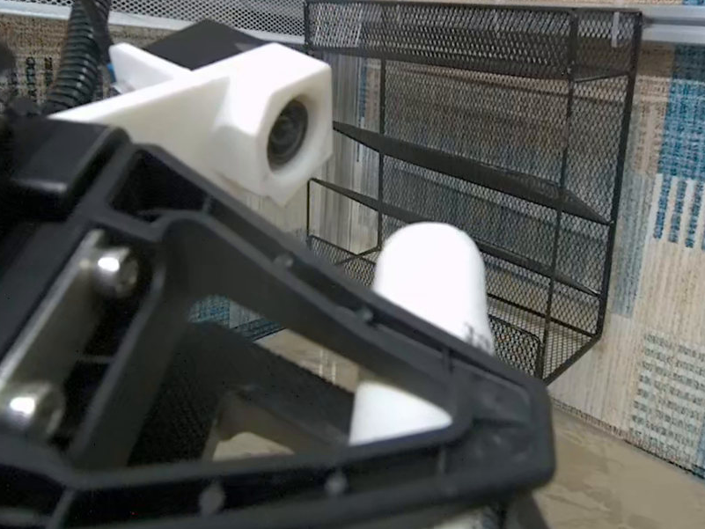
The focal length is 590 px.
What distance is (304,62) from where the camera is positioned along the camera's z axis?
0.163 metres

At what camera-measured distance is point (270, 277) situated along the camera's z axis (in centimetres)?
9.6

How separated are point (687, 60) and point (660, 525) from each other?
1.231 ft

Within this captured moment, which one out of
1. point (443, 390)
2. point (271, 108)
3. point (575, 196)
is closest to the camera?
point (443, 390)

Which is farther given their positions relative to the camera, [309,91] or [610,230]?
[610,230]

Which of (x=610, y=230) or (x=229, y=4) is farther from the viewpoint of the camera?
(x=229, y=4)

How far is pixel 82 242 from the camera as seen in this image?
0.089 meters

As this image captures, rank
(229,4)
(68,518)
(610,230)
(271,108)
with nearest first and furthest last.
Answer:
1. (68,518)
2. (271,108)
3. (610,230)
4. (229,4)

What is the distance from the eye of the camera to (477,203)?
682mm

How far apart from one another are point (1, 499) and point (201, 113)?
96 mm

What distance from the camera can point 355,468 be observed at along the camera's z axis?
3.25 inches

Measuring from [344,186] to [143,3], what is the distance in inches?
13.18

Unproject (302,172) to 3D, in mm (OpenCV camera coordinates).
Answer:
(-14, -26, 174)

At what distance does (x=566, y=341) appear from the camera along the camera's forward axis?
23.57 inches

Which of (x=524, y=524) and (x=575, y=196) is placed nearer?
(x=524, y=524)

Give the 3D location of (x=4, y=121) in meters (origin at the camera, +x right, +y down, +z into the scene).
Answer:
(-0.053, -0.021, 0.096)

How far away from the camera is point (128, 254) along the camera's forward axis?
3.61 inches

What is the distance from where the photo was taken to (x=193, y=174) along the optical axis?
10.2 centimetres

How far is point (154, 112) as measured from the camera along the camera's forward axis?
0.454 ft

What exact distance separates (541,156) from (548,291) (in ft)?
0.449

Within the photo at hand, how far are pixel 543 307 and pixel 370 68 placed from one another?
35.1cm

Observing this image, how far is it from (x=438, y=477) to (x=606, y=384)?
602 millimetres

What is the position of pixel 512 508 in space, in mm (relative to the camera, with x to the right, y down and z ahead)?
(24, 33, 89)
